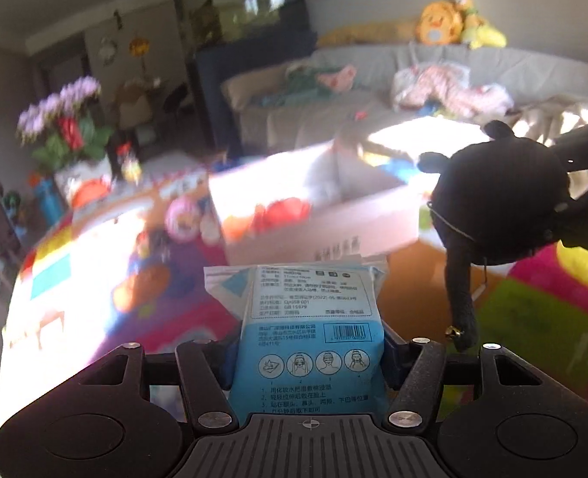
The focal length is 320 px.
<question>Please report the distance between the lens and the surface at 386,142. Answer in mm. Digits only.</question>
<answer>954</answer>
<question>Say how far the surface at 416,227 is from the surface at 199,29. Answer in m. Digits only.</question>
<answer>2.483</answer>
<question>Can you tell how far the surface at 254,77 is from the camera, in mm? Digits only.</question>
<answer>1924</answer>
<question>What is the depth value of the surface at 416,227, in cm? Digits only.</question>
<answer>33.4</answer>
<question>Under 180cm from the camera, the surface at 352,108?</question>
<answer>Yes</answer>
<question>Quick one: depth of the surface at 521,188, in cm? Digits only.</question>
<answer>12.4</answer>
